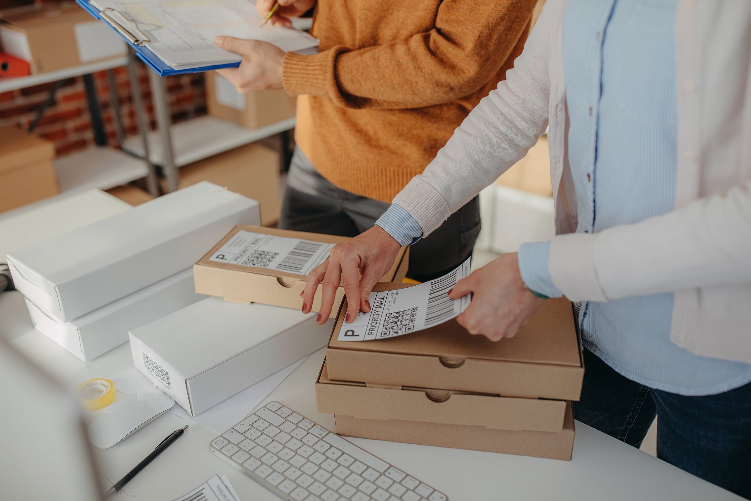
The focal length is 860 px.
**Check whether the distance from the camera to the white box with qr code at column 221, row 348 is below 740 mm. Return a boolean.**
false

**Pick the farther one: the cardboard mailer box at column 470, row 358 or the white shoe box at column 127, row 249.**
the white shoe box

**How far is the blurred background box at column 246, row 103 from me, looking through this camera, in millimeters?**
approx. 2319 mm

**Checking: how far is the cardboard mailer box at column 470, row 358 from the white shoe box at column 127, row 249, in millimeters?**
approx. 495 mm

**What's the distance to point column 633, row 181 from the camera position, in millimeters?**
approx. 854 mm

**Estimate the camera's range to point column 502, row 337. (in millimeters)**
approx. 889 mm

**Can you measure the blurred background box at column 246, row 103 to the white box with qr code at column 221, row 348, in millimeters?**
approx. 1412 mm

